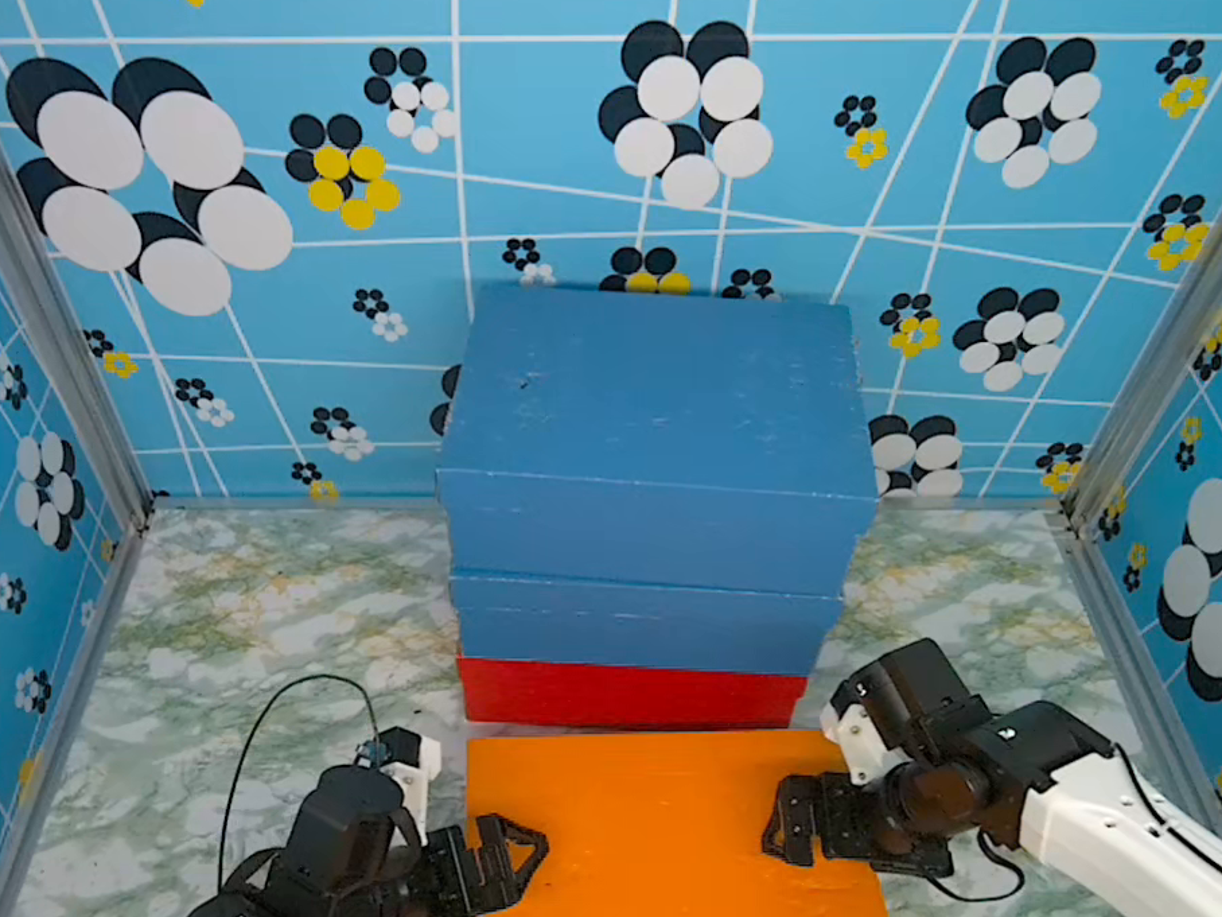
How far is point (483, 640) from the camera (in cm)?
91.2
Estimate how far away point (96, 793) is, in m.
0.987
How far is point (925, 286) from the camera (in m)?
1.039
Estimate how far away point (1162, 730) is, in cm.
105.8
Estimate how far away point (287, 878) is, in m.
0.625
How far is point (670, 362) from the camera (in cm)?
84.7
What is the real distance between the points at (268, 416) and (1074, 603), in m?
0.962
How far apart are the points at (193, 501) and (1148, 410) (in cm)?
114.8
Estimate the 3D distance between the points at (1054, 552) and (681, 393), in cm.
62.6
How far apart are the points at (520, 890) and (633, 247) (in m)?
0.646
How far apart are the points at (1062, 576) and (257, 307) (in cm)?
96.3
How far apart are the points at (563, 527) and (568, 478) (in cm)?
4.9
